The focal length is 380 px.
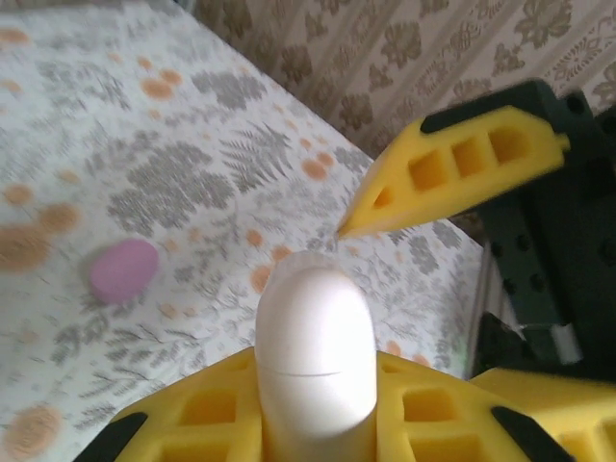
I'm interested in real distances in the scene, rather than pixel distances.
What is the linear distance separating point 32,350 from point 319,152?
436 millimetres

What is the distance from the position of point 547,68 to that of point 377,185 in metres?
0.571

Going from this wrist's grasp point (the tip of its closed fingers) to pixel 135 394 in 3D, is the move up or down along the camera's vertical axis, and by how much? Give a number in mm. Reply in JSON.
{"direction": "down", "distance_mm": 88}

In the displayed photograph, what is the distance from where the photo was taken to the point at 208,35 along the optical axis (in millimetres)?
641

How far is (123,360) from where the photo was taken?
290 millimetres

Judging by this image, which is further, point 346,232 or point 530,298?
point 530,298

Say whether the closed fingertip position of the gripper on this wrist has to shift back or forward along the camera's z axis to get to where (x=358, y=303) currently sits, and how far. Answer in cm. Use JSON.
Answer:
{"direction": "back", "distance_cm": 2.7}

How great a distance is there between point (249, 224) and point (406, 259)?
0.761 ft

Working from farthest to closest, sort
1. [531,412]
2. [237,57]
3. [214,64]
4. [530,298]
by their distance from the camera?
1. [237,57]
2. [214,64]
3. [530,298]
4. [531,412]

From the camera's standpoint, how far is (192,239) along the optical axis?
0.385 metres

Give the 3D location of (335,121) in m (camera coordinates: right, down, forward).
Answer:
(0.046, -0.209, 0.714)

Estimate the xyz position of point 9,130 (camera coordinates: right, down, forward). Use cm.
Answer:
(-29.3, -9.8, 36.0)

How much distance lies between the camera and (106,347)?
28.9 centimetres

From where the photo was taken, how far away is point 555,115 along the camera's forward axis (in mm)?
103

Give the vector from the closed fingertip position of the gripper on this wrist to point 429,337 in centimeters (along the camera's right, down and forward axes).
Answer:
(14.4, 9.6, 36.6)

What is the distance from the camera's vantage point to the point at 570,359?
0.436ft

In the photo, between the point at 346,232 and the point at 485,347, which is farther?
the point at 485,347

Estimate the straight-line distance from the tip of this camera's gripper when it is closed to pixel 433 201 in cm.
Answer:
5.5

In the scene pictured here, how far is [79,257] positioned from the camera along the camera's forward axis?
320mm

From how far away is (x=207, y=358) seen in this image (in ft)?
1.053

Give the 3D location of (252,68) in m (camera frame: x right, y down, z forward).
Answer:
(-0.101, -0.280, 0.642)

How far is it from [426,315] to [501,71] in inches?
14.87

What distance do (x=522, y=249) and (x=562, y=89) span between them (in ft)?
1.723

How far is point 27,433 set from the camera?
0.240m

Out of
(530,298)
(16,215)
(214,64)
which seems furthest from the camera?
(214,64)

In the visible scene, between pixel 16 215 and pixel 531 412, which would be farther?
pixel 16 215

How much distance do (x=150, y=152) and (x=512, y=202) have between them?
393 mm
